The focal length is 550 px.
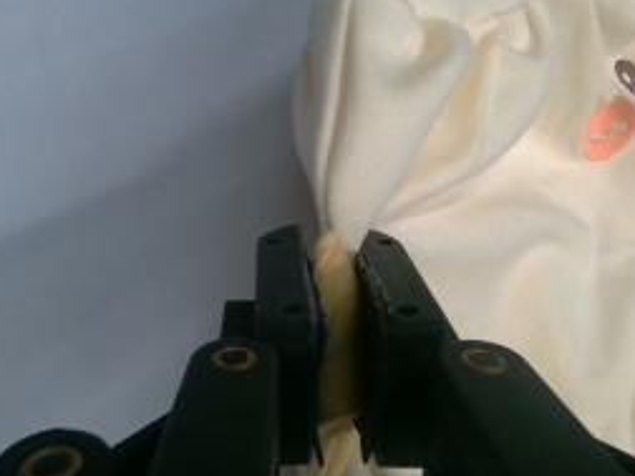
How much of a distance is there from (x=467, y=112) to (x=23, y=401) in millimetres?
144

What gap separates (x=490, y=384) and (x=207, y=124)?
0.130m

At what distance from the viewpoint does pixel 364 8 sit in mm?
101

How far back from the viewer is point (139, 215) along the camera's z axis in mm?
157

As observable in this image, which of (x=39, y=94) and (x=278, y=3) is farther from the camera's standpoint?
(x=278, y=3)

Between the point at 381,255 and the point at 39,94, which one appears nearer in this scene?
the point at 381,255

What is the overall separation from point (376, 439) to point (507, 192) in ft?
0.444

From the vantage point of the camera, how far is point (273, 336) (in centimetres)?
7.5

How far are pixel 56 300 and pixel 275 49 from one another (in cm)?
11.2

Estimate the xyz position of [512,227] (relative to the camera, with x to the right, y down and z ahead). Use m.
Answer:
(0.065, -0.003, 0.190)

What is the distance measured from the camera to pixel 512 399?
0.215ft

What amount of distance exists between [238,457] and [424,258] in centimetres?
12.3

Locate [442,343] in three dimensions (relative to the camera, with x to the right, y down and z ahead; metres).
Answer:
(0.017, 0.015, 0.077)

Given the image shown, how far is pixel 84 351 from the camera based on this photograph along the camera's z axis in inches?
5.57

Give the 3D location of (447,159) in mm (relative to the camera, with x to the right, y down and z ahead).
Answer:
(37, -23, 161)

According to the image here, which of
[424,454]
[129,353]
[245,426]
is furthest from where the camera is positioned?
[129,353]

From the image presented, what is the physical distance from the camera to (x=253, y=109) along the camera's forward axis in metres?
0.182

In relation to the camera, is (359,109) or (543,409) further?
(359,109)

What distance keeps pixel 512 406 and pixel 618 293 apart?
17.6 cm

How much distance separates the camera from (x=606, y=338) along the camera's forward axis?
20.5 cm

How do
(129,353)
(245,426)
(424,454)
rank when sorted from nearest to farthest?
1. (245,426)
2. (424,454)
3. (129,353)

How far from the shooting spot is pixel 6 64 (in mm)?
149

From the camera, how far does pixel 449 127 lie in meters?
0.161
